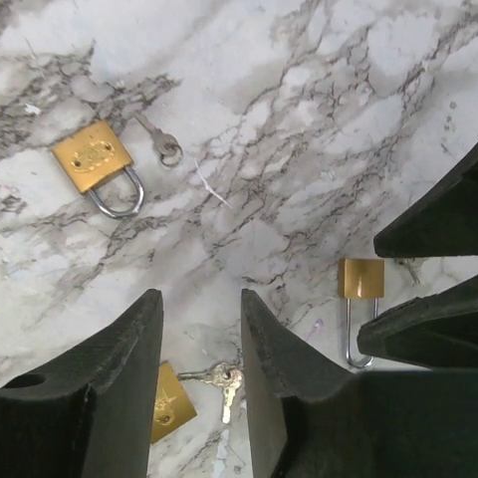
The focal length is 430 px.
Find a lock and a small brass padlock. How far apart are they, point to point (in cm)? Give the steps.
Lock: at (175, 412), depth ≈ 24.8 cm
Small brass padlock: at (90, 153), depth ≈ 25.0 cm
Offset across the image ≈ 15.8 cm
Depth offset = 25.0 − 24.8 = 0.2 cm
Distance = √(offset across the image² + depth offset²) = √(15.8² + 0.2²) = 15.8 cm
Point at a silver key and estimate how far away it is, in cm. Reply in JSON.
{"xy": [166, 146], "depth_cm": 27.1}
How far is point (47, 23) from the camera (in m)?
0.26
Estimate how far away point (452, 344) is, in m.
0.17
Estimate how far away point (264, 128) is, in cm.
28.8
